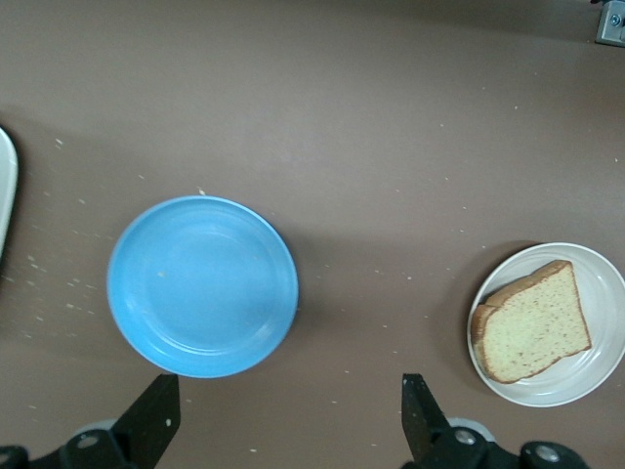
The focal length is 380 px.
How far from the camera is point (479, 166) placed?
0.428 metres

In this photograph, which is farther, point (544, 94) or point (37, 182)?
point (544, 94)

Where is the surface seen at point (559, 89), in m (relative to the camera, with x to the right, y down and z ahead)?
(0.274, -0.168, 0.422)

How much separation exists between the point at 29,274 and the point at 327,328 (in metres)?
0.334

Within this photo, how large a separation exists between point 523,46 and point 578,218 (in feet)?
0.680

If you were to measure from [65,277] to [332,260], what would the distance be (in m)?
0.295

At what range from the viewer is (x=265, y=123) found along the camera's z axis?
40.6 centimetres

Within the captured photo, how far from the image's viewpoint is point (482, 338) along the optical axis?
16.03 inches

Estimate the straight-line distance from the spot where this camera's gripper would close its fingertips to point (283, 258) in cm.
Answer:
24.4

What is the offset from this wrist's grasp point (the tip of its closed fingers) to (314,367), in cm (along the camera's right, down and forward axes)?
(0.9, 9.0, 28.2)

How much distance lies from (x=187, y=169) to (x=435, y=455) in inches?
14.81

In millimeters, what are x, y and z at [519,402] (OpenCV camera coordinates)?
(239, 192, 442)

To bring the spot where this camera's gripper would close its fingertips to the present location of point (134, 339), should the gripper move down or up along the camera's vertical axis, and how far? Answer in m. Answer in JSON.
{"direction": "down", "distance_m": 0.046}

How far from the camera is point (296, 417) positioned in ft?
1.486

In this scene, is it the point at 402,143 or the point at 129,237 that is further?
the point at 402,143

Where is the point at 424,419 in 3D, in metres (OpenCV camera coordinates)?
(0.034, 0.056, 0.116)

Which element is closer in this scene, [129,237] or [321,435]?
[129,237]

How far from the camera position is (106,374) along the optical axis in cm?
43.0

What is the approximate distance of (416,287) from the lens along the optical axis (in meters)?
0.442

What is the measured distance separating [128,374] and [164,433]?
34.8cm

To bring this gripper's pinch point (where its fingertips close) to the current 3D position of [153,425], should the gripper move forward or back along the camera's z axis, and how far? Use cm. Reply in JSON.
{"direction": "back", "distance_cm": 3.8}

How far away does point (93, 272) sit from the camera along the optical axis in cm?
41.4

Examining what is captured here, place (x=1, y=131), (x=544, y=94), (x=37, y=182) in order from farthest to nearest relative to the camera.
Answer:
(x=544, y=94) > (x=37, y=182) > (x=1, y=131)

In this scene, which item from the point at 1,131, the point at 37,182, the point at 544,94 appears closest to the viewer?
the point at 1,131

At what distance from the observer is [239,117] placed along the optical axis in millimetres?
403

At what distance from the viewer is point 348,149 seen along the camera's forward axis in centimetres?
41.5

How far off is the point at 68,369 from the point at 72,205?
0.614 feet
